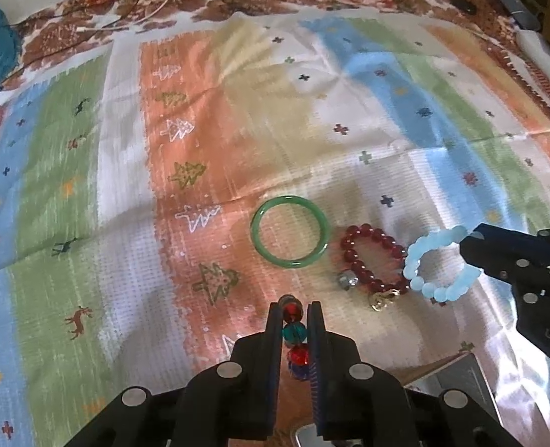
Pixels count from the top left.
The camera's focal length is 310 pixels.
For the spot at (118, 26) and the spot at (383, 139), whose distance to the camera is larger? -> That would be the spot at (118, 26).
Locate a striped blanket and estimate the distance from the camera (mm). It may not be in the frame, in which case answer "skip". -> (99, 169), 312 mm
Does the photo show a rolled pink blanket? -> no
